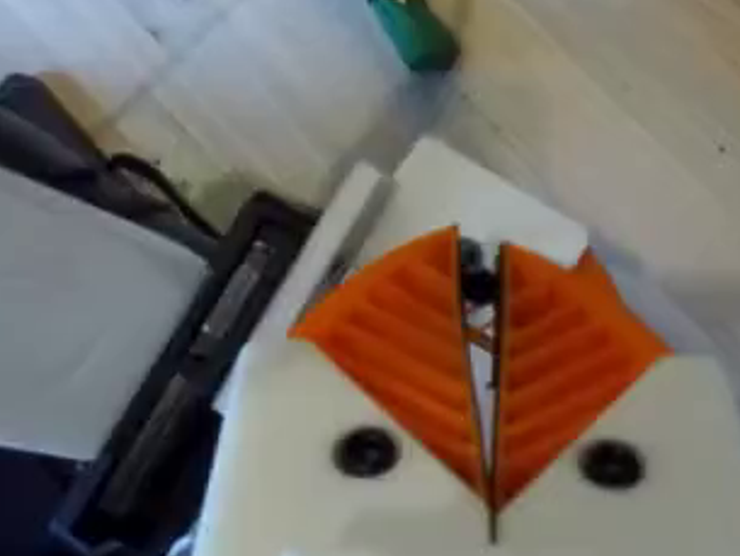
Query: Of the two, the spot at pixel [365, 185] and the spot at pixel [401, 481], which one is farther back?
Result: Farther: the spot at pixel [365, 185]
Query: Can you see whether the spot at pixel [476, 78] or the spot at pixel [627, 345] is farther from the camera?
Result: Probably the spot at pixel [476, 78].
Query: How far would I have to move to get from the spot at pixel [476, 78] to the spot at pixel [365, 185] in a straight line?
Result: approx 201 mm
Query: How far would I have to move to get from the spot at pixel [401, 481] to the spot at pixel [627, 345] in a straight line?
Result: 56 mm
Query: If I drew a straight line from the spot at pixel [549, 61] to the spot at pixel [183, 81], how long would it be?
Result: ~180 mm
Query: the depth at the spot at pixel [549, 61]?
Result: Maybe 390 mm.
Query: Let me know the depth of the spot at pixel [576, 404].
Result: Roughly 150 mm from the viewpoint.
Query: Checking: how far is the spot at pixel [183, 81] from my camera right now?
Result: 444 mm, roughly.
